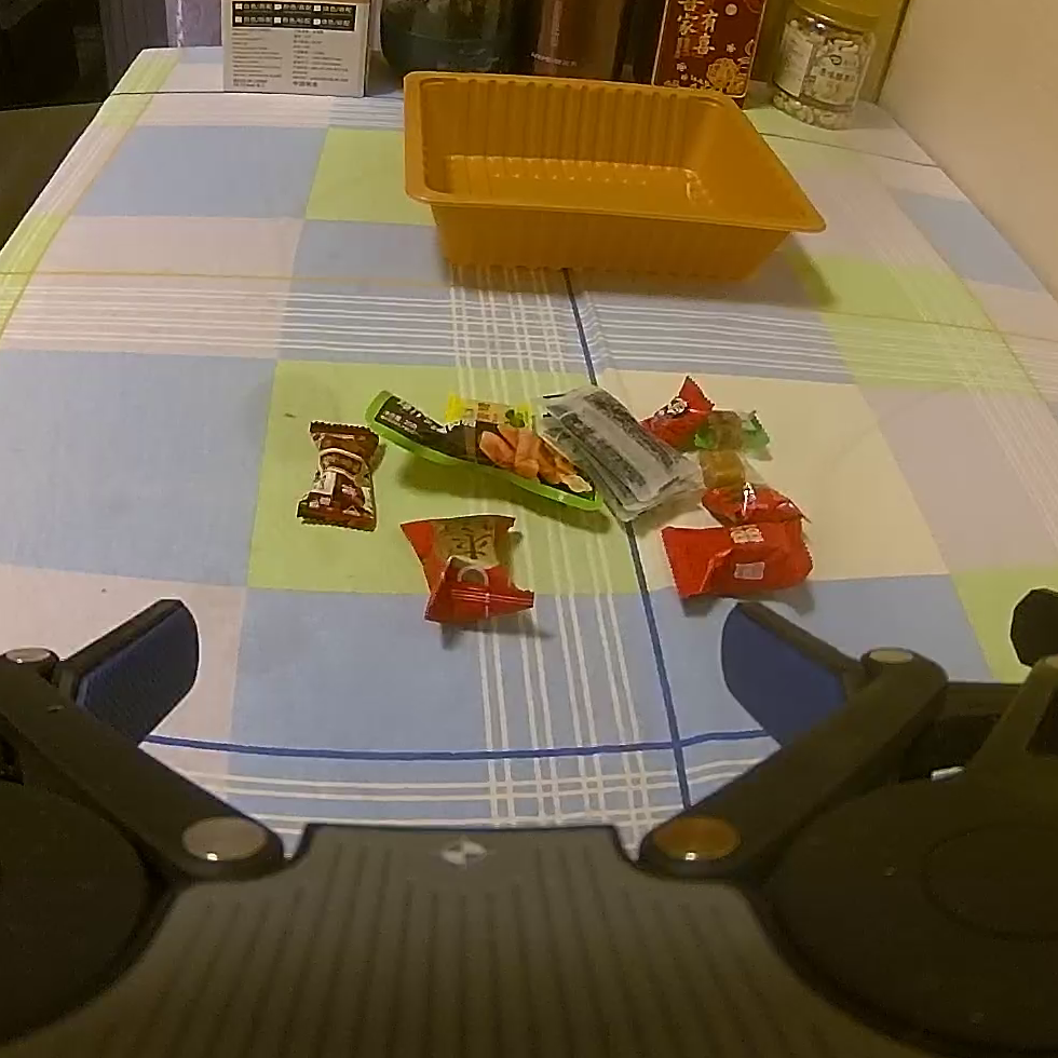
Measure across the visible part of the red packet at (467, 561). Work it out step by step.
True size ≈ 4.3 cm
Endpoints: (455, 518), (483, 619)
Size in the image = sqrt((483 - 455)^2 + (619 - 518)^2) = 105 px
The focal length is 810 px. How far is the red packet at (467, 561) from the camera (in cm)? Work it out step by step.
Distance from the camera = focal length * true size / size in the image = 810 * 4.3 / 105 = 33.2 cm
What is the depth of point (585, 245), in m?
0.500
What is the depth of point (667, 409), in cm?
40.5
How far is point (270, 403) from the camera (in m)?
0.412
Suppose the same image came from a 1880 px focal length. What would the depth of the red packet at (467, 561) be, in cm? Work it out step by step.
Distance from the camera = focal length * true size / size in the image = 1880 * 4.3 / 105 = 77.0 cm
